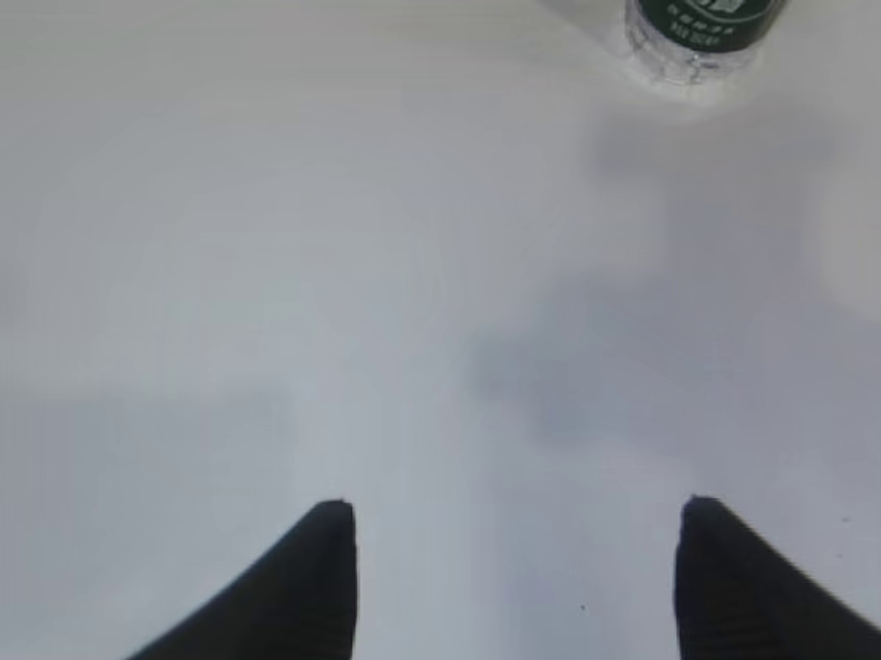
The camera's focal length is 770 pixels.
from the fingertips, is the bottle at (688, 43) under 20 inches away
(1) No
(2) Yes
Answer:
(2) Yes
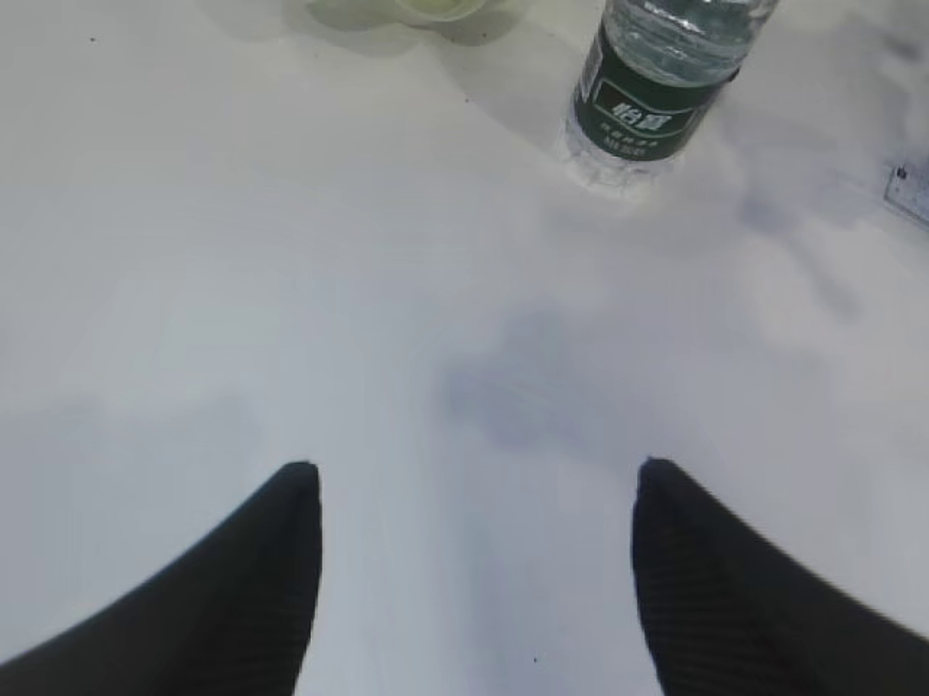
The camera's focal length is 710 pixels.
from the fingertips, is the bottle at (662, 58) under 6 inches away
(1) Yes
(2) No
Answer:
(2) No
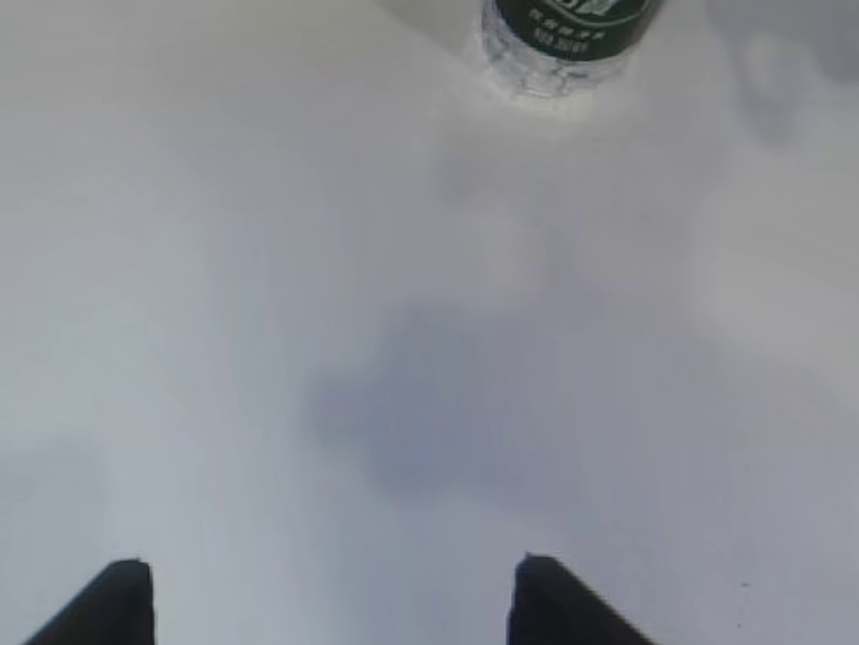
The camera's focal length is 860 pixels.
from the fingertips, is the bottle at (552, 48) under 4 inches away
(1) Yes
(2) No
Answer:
(2) No
